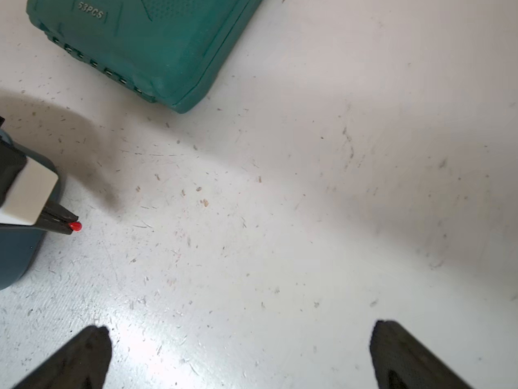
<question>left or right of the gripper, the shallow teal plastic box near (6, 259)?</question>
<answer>left</answer>
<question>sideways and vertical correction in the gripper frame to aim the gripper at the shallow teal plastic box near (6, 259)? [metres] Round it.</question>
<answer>left by 0.22 m, down by 0.09 m</answer>
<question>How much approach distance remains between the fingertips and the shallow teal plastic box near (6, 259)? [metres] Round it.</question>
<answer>0.14 m</answer>
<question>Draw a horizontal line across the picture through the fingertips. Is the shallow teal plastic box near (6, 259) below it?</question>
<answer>no</answer>
